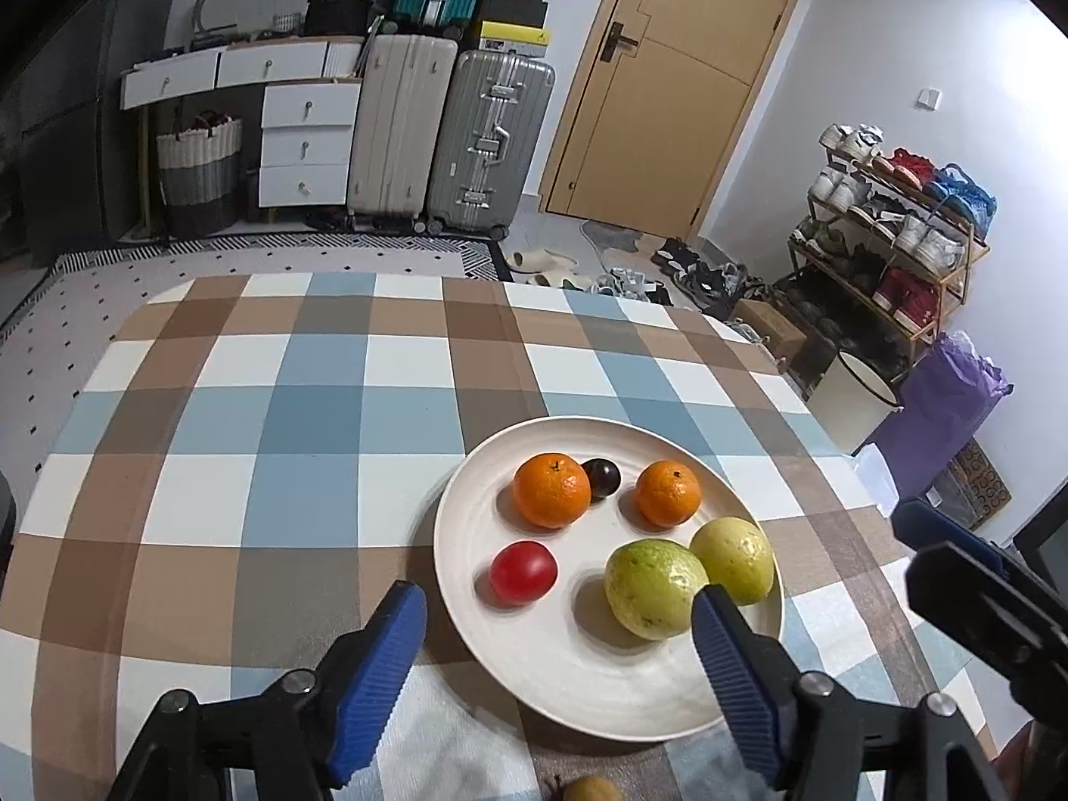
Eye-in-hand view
**Could you tell me the width of the red tomato at (523, 574) in mm?**
Measured across, the red tomato at (523, 574) comes to 39 mm.

**Which is nearer to us in this shot, the red tomato at (523, 574) or the purple bag at (947, 396)?**
Between the red tomato at (523, 574) and the purple bag at (947, 396), the one that comes first in depth is the red tomato.

**Distance of the shoe rack at (913, 199) from the lens in mm?**
The shoe rack at (913, 199) appears at a camera distance of 1282 mm.

